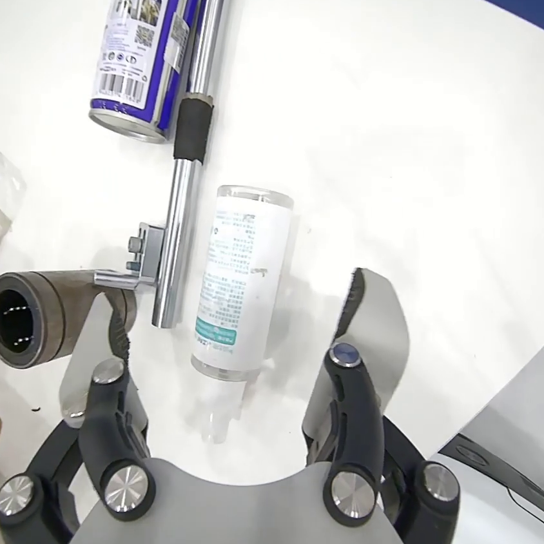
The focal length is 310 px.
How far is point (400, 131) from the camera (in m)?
0.146
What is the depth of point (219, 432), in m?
0.185
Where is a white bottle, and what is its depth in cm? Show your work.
Location: (252, 220)
Edge pixels: (198, 308), (270, 321)
Apparent span = √((270 - 198)² + (321 - 308)²) = 73 px
Actual span ≈ 3.7 cm
Depth = focal length · actual span / apparent span = 310 · 3.7 / 73 = 15.7 cm
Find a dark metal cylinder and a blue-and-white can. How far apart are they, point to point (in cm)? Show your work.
Dark metal cylinder: at (34, 312), depth ≈ 15.4 cm
Blue-and-white can: at (143, 57), depth ≈ 15.3 cm
Difference in the image plane ≈ 14.0 cm
Depth difference = 15.4 - 15.3 = 0.1 cm
Total distance = √(difference in the image plane² + depth difference²) = √(14.0² + 0.1²) = 14.0 cm
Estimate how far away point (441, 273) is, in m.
0.143
